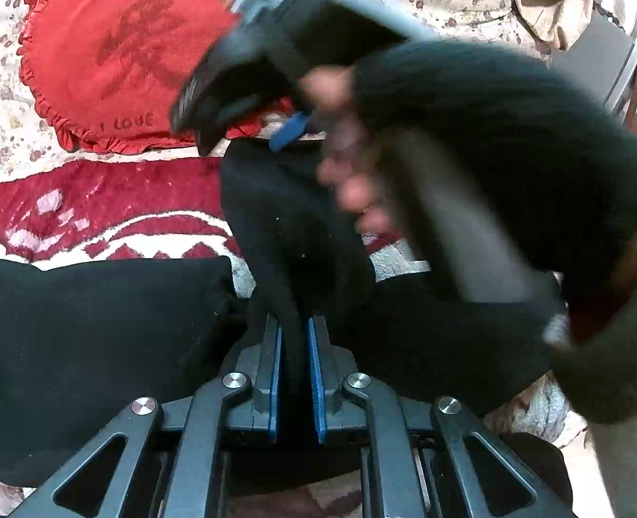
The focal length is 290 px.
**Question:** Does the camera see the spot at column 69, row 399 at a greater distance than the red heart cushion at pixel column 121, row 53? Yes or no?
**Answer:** No

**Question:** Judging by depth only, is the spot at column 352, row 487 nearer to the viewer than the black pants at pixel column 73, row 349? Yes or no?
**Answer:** No

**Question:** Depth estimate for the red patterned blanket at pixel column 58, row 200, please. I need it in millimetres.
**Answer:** Roughly 181 millimetres

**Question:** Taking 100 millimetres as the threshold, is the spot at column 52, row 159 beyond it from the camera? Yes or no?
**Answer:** Yes

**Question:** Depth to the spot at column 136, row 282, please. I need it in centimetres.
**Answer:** Roughly 14.1 centimetres

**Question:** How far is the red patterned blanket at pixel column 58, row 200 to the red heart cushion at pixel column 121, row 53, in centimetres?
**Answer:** Roughly 17.1 centimetres

